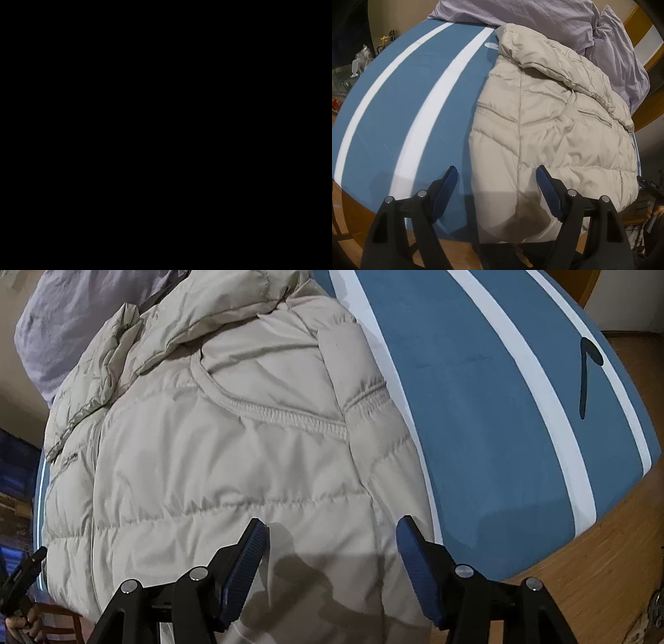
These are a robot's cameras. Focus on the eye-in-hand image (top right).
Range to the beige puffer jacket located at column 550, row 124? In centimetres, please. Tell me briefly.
The depth is 14.1 cm.
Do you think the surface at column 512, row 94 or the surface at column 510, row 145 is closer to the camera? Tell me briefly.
That would be the surface at column 510, row 145.
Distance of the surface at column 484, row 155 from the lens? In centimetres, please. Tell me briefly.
About 11.2 cm.
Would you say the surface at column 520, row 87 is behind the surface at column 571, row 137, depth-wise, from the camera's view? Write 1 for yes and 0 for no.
1
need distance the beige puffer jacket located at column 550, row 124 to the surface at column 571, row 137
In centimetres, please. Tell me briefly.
Best guess: 3.3 cm.
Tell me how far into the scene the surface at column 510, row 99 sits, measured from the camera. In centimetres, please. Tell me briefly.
15.0 cm from the camera.
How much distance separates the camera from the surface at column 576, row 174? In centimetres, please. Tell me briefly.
12.9 cm from the camera.
